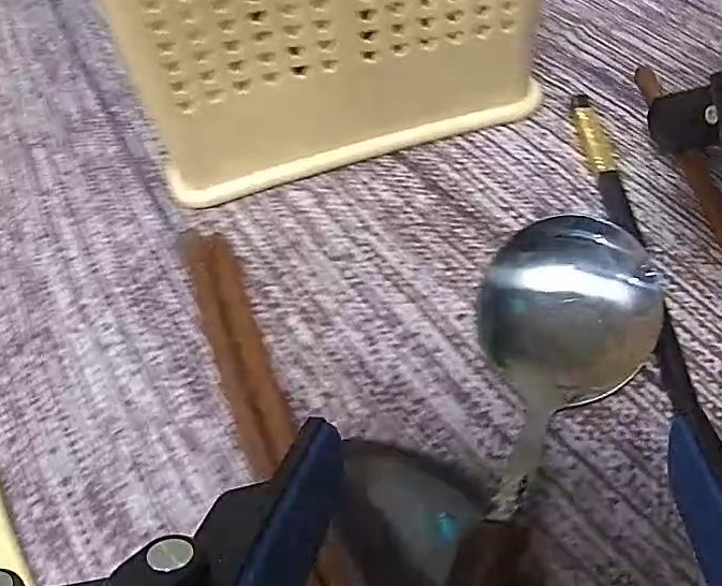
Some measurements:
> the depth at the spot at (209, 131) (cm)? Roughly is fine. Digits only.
19
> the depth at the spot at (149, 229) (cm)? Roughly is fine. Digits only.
21
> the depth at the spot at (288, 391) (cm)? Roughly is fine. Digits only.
16
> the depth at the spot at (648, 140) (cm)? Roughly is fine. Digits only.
20
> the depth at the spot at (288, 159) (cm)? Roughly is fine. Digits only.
21
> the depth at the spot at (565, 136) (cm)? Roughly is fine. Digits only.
21
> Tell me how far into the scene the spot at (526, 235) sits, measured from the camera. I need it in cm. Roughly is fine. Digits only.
15
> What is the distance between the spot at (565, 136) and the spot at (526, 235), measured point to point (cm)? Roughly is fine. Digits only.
7
